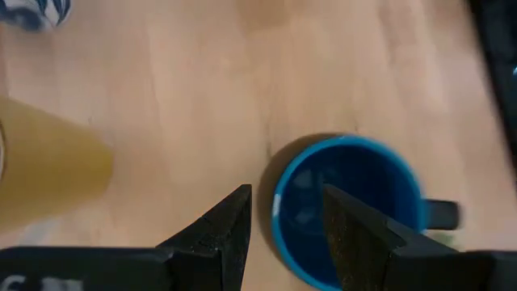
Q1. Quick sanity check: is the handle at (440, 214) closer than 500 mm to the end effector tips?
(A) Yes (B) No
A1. (A)

